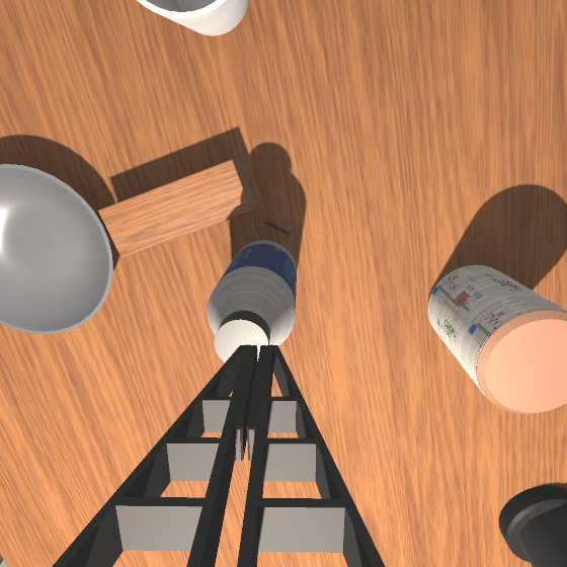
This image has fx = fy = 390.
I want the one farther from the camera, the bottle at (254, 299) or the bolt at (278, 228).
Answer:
the bolt
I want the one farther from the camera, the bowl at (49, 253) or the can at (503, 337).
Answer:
the bowl
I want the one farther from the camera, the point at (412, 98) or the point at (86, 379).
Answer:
the point at (86, 379)
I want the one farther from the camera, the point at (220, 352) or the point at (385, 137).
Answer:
the point at (385, 137)
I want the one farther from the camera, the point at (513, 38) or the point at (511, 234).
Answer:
the point at (511, 234)
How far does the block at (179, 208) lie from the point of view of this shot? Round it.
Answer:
0.30 meters
